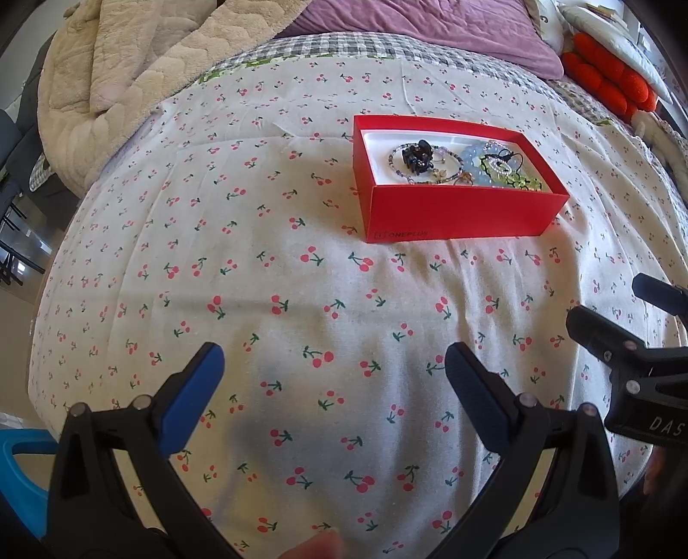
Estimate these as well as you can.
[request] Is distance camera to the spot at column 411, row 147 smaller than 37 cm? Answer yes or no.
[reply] yes
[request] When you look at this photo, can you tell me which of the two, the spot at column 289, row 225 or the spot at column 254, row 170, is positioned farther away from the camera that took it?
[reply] Of the spot at column 289, row 225 and the spot at column 254, row 170, the camera is farther from the spot at column 254, row 170.
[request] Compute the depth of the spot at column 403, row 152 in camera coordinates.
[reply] The range from the camera to the spot at column 403, row 152 is 18.0 cm.
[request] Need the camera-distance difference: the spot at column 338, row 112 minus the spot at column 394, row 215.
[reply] Along the optical axis, the spot at column 338, row 112 is offset behind the spot at column 394, row 215 by 9.4 cm.
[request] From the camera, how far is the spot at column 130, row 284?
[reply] The z-distance from the camera to the spot at column 130, row 284 is 19.0 cm.
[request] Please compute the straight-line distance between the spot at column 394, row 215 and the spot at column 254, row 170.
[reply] The direct distance between the spot at column 394, row 215 and the spot at column 254, row 170 works out to 14.2 cm.
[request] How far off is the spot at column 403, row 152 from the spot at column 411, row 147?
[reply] Taking depth into account, the spot at column 411, row 147 and the spot at column 403, row 152 are 0.8 cm apart.
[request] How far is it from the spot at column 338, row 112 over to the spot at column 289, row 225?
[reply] The distance of the spot at column 338, row 112 from the spot at column 289, row 225 is about 16.3 cm.
